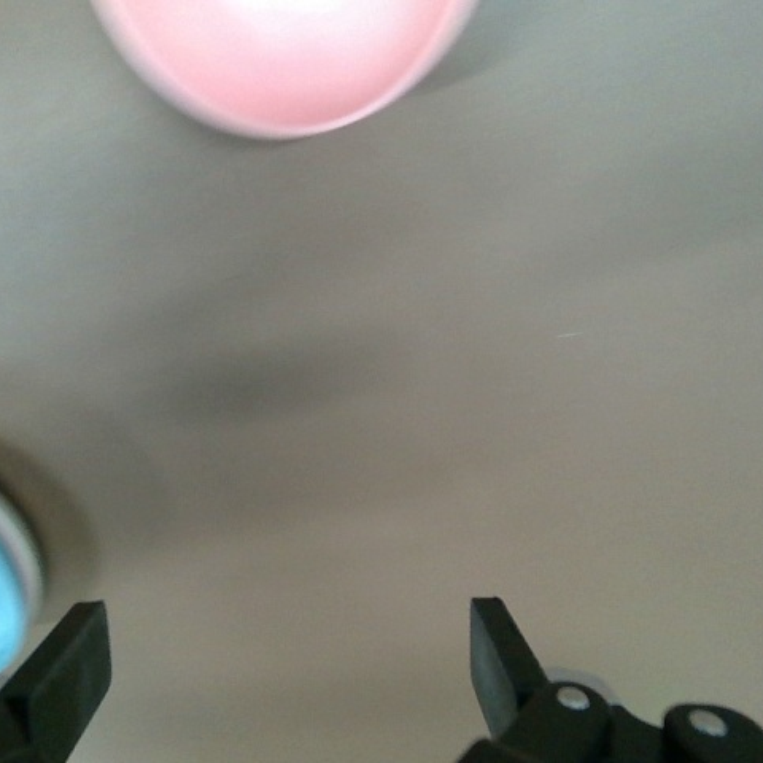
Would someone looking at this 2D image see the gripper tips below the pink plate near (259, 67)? Yes.
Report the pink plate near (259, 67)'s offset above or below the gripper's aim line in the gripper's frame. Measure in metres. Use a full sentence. The up/down offset of the pink plate near (259, 67) from the tool axis, in the tool frame, is 0.179 m up.
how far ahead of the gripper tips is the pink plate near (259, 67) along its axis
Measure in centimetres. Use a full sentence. The remaining forward travel before the fingers are even with the pink plate near (259, 67) is 10.9 cm.
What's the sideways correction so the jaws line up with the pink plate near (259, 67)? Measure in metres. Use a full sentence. Compared with the fingertips, the pink plate near (259, 67) sits off to the side by 0.018 m to the left.
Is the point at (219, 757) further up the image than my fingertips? No.
